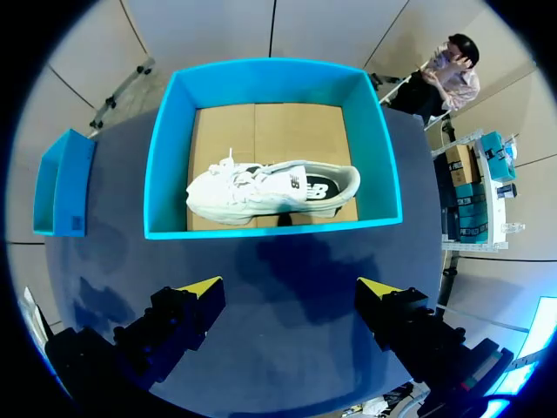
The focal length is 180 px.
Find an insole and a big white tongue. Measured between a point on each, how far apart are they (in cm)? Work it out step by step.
Insole: at (322, 187), depth ≈ 32.3 cm
Big white tongue: at (289, 182), depth ≈ 25.6 cm
Offset in the image plane ≈ 5.9 cm
Depth offset = 32.3 − 25.6 = 6.7 cm
Total distance = √(offset in the image plane² + depth offset²) = √(5.9² + 6.7²) = 8.9 cm
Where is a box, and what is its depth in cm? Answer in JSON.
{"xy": [262, 80], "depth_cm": 29.0}
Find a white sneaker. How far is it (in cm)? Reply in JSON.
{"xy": [231, 193], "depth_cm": 26.0}
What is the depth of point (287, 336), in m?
0.337
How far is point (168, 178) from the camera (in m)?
0.253
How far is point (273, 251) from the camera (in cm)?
34.9
